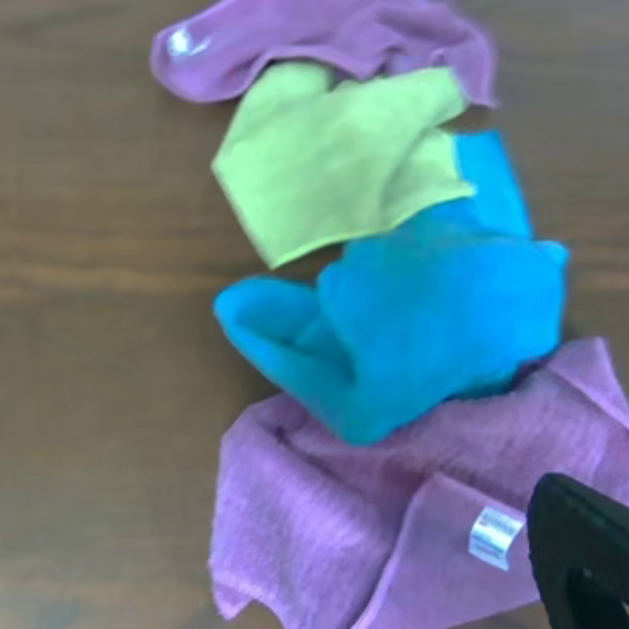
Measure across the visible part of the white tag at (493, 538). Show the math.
Physical size ~ 2.7 cm
Edge pixels: (485, 561), (504, 514)
Size in pixels = sqrt((504 - 485)**2 + (561 - 514)**2) = 51 px
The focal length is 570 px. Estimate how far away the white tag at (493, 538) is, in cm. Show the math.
Depth = focal length * physical size / size in pixels = 570 * 2.7 / 51 = 30.2 cm
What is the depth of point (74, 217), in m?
0.39
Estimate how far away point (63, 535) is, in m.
0.30
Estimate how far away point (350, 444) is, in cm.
29.3
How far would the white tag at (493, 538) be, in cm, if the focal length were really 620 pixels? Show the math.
Depth = focal length * physical size / size in pixels = 620 * 2.7 / 51 = 32.8 cm
